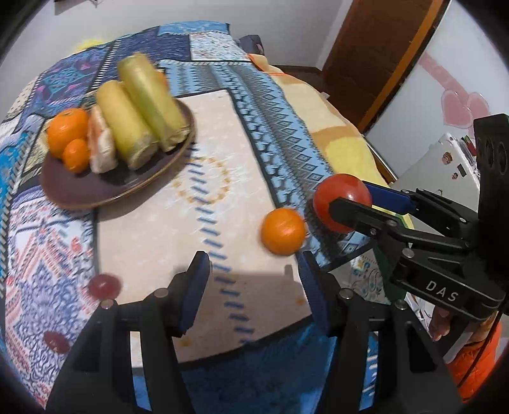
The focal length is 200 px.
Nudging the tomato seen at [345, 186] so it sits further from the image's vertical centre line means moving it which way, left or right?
Right.
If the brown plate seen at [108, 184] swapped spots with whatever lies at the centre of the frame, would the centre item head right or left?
Left.
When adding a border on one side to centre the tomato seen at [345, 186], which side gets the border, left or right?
Right.
